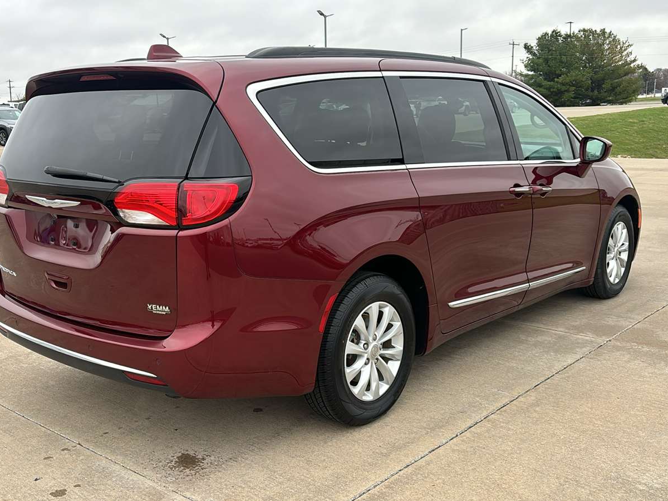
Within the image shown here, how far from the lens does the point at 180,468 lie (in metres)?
3.07

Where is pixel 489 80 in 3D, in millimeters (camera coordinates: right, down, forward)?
(949, -1040, 4510)

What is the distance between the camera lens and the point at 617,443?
131 inches

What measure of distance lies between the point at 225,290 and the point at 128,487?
0.90 meters

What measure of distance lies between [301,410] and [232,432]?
408 millimetres

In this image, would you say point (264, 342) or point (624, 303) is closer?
point (264, 342)

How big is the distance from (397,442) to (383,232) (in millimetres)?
959

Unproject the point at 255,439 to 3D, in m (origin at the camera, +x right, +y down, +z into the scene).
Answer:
(-0.36, 0.88, 3.36)

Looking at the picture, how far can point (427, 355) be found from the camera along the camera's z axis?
4507mm

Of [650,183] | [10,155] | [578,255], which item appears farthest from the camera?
[650,183]

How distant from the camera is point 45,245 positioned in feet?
10.6

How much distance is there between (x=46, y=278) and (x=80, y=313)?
0.88ft

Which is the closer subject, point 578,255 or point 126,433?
point 126,433

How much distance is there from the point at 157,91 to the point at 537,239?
260cm

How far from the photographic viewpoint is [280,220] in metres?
2.96

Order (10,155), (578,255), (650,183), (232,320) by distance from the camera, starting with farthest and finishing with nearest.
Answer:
(650,183) > (578,255) > (10,155) > (232,320)

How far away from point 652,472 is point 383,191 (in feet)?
5.38

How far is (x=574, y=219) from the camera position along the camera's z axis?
16.2ft

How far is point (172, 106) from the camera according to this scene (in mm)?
2962

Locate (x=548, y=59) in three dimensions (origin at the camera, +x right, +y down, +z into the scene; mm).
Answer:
(19634, -17492, 67986)

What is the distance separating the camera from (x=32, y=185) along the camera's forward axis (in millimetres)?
3245

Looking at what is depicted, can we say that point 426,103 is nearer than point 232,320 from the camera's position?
No

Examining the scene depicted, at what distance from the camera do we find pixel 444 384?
4.03m
